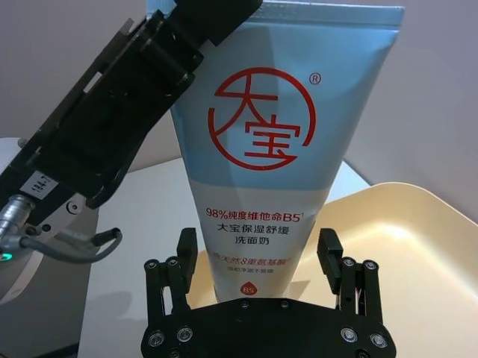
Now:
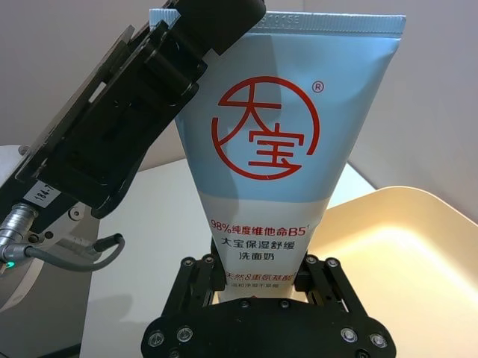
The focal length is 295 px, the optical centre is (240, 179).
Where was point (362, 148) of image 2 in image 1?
[358, 144]
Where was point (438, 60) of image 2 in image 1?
[432, 57]
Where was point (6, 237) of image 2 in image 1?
[2, 228]
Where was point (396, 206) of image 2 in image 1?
[392, 202]
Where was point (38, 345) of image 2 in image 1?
[37, 344]
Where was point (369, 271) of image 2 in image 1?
hidden
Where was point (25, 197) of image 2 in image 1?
[21, 188]
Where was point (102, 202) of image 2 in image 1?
[97, 192]
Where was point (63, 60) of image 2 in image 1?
[60, 59]
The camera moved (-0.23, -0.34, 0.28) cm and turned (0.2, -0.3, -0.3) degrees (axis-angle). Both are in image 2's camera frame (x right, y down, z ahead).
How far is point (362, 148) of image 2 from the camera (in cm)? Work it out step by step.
Match in image 1: (358, 144)
Lens distortion: small
Without the rotation = (358, 144) rotated by (-0.2, 0.3, 0.3) degrees = (360, 146)
Shift in x = 360 - 362 = -2 px, too small to triangulate
Depth by eye ≈ 52.3 cm
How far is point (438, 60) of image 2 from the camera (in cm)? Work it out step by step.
Match in image 1: (432, 57)
Lens distortion: small
Without the rotation = (432, 57) rotated by (-0.2, 0.3, 0.3) degrees = (435, 59)
Shift in x = 435 - 438 = -3 px, too small to triangulate
Depth by eye ≈ 32.2 cm
